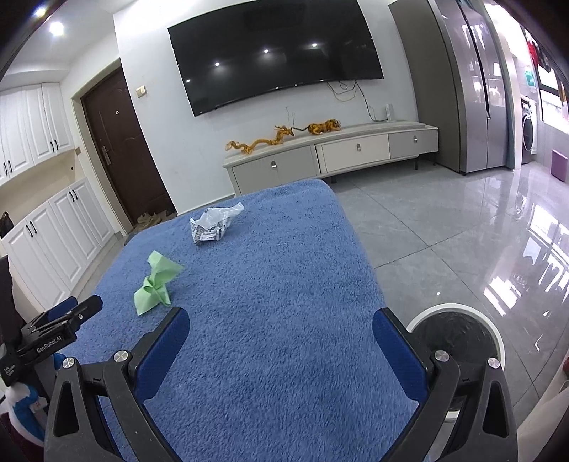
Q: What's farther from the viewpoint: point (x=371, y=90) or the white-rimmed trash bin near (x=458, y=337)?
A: point (x=371, y=90)
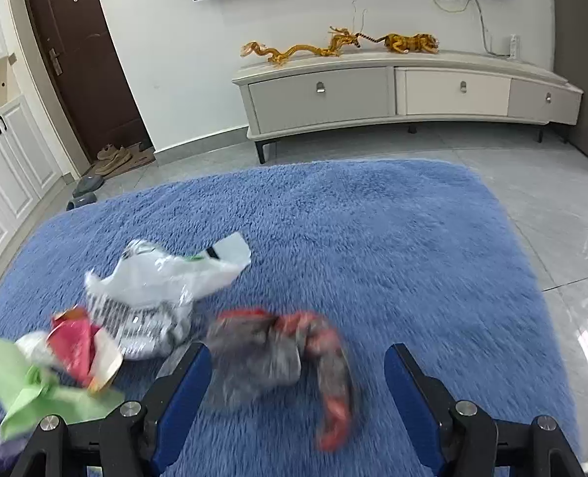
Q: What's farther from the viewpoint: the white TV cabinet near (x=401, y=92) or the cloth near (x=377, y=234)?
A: the white TV cabinet
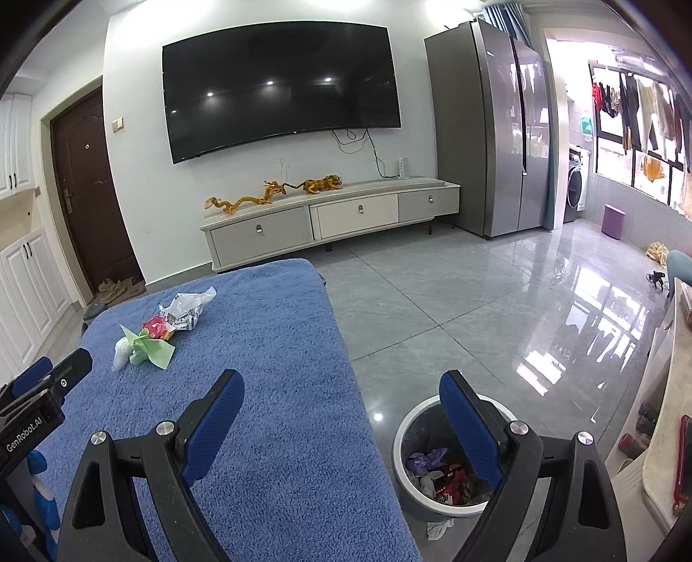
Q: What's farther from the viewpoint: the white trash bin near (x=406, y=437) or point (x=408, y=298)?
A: point (x=408, y=298)
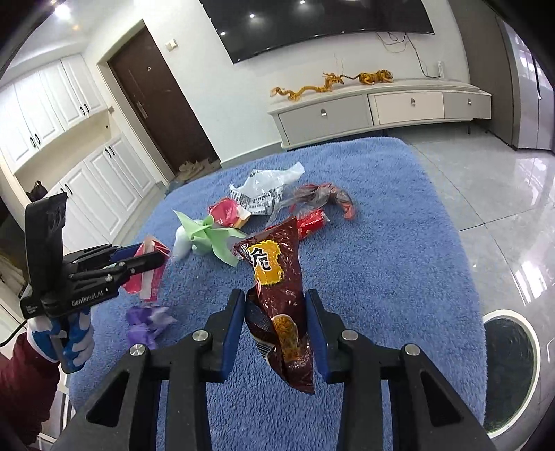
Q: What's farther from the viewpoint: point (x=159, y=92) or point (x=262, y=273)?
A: point (x=159, y=92)
